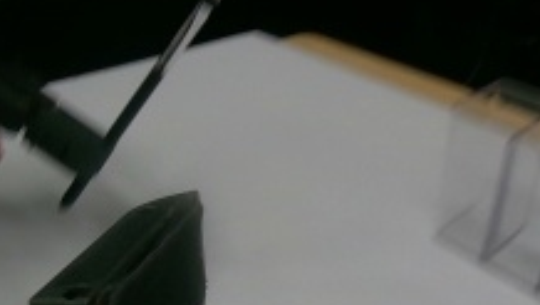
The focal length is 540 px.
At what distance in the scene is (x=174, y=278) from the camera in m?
0.081

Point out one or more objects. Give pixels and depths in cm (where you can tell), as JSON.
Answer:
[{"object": "organizer", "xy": [538, 189], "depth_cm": 29.3}, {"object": "pen", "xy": [142, 90]}]

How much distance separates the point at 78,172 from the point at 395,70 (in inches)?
19.13

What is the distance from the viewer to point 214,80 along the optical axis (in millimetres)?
629

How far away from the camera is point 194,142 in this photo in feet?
1.658

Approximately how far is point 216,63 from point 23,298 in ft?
1.292

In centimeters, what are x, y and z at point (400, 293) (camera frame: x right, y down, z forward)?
(8.1, 8.8, 32.4)

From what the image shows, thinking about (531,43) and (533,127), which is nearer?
(533,127)

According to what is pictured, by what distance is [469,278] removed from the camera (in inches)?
13.06

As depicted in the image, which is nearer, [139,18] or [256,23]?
[139,18]

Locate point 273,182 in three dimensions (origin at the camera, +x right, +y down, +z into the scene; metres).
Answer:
(0.004, 0.025, 0.443)

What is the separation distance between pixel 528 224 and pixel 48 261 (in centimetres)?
30.8

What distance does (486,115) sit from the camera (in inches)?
13.48

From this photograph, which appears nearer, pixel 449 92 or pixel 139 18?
pixel 449 92

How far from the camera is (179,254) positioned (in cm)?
8.3

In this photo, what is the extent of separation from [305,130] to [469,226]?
215mm

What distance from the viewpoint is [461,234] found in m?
0.351

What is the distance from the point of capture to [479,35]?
1.584 meters
